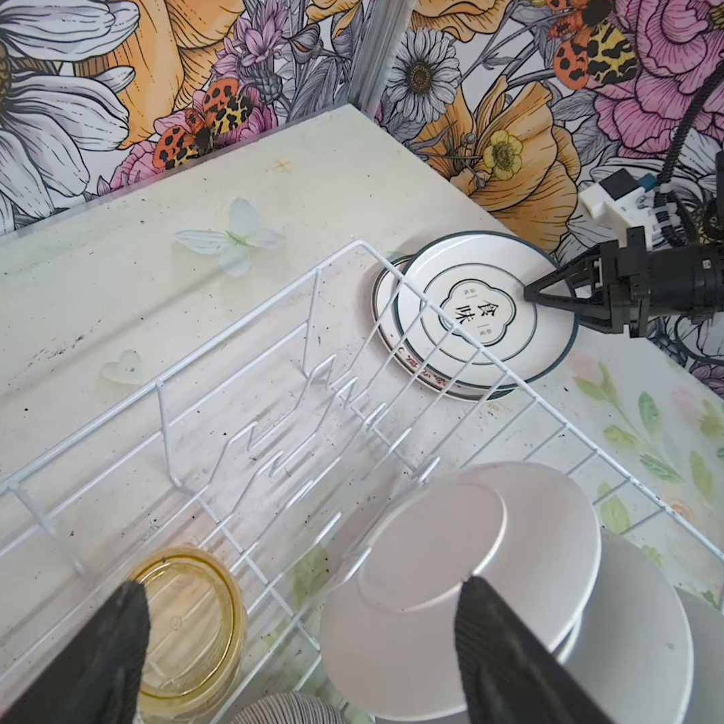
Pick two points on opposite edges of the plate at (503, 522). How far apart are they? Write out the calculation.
Physical size ≈ 16.8 cm
Edges: (329, 677), (586, 497)
Size in pixels = √((586 − 329)² + (677 − 497)²) = 314 px
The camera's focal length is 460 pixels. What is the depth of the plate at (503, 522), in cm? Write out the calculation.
Distance from the camera = focal length × physical size / size in pixels = 460 × 16.8 / 314 = 24.6 cm
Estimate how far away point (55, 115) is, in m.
0.414
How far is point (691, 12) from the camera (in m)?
0.465
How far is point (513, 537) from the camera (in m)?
0.241
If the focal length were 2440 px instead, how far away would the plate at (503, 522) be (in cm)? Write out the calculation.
Distance from the camera = focal length × physical size / size in pixels = 2440 × 16.8 / 314 = 130.5 cm
